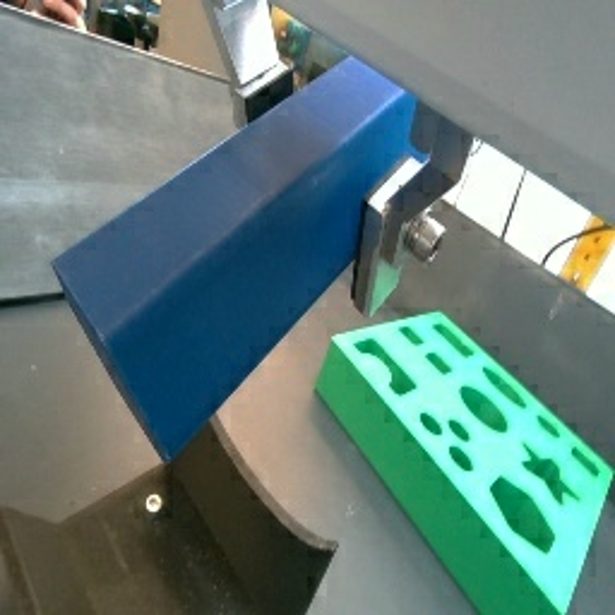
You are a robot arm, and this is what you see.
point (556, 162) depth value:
0.061 m
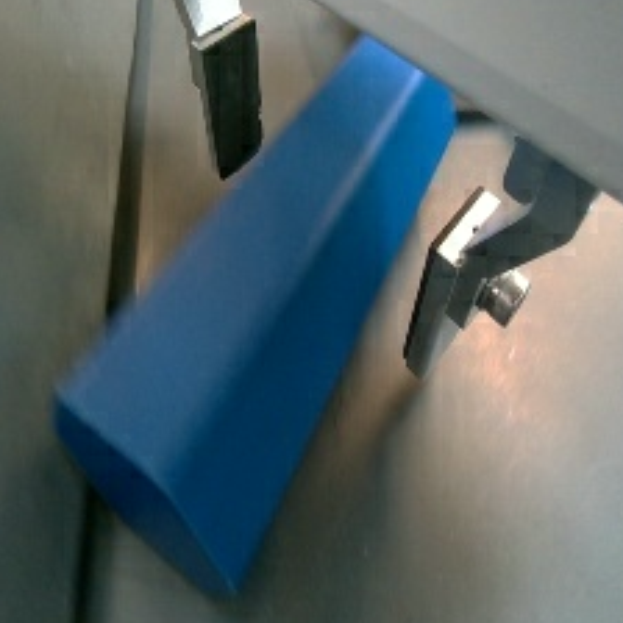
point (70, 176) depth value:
0.146 m
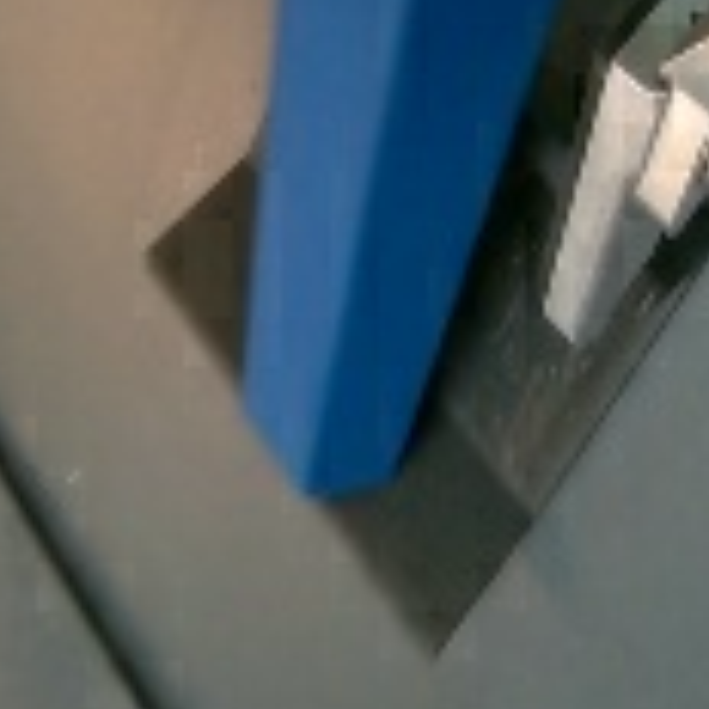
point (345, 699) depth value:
0.317 m
